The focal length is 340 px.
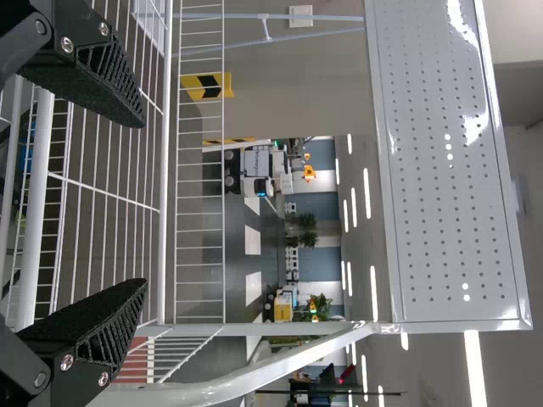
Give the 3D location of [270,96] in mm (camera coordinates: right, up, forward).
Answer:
(-27, 561, 1776)

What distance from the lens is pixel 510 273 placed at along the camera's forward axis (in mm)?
475

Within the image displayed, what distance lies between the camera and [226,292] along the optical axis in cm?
469.2

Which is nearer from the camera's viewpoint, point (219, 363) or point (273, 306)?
point (219, 363)

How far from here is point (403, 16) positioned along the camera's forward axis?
552mm

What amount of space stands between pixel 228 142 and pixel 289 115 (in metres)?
0.65

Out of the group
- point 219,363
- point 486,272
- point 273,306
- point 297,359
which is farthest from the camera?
point 273,306

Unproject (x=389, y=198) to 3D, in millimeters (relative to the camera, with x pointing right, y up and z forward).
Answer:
(172, 4, 502)

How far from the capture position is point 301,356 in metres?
0.33

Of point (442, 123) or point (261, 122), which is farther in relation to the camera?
point (261, 122)

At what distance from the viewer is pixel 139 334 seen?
0.49 metres

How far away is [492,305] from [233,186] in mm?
4272

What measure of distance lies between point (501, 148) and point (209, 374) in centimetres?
391.2

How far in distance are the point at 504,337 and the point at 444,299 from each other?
290.5 cm

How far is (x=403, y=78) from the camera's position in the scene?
534mm

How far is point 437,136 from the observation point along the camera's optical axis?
51.4cm

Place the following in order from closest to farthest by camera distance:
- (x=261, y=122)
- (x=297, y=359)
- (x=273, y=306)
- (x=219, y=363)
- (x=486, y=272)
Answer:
1. (x=297, y=359)
2. (x=486, y=272)
3. (x=261, y=122)
4. (x=219, y=363)
5. (x=273, y=306)

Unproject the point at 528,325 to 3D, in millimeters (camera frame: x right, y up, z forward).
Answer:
(352, -173, 461)

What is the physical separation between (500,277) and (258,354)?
6878 mm

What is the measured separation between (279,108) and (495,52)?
108.7 centimetres

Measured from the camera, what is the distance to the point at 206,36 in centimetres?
172.4

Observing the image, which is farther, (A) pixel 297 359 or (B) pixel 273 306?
(B) pixel 273 306

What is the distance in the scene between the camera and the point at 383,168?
510 mm
